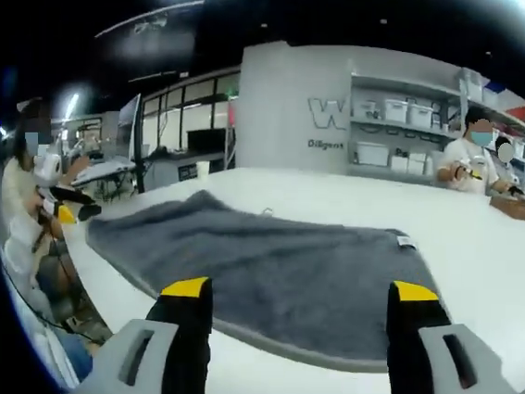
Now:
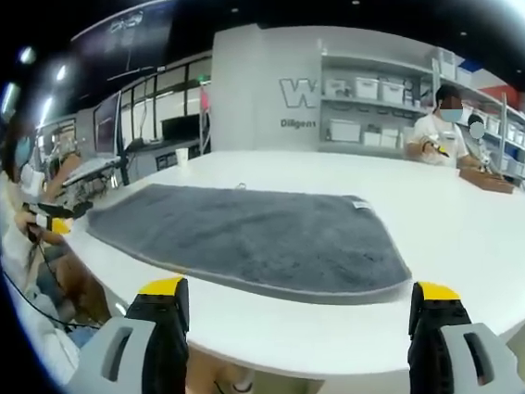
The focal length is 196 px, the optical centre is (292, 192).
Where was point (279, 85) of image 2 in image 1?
[307, 105]
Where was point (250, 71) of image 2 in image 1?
[279, 89]
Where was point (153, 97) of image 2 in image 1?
[180, 108]
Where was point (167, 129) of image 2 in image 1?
[192, 140]
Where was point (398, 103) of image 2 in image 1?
[426, 127]
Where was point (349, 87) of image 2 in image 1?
[378, 109]
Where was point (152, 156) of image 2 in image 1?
[174, 165]
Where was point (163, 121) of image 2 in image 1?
[189, 132]
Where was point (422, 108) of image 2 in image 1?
[450, 132]
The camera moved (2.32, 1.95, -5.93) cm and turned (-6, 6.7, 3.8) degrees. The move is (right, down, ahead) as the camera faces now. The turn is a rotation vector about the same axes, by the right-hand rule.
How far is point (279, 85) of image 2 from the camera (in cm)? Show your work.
In image 1: (307, 105)
Lens distortion: too large to triangulate
Depth ≈ 269.7 cm
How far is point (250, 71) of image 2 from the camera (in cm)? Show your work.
In image 1: (279, 89)
Lens distortion: too large to triangulate
Depth ≈ 268.5 cm
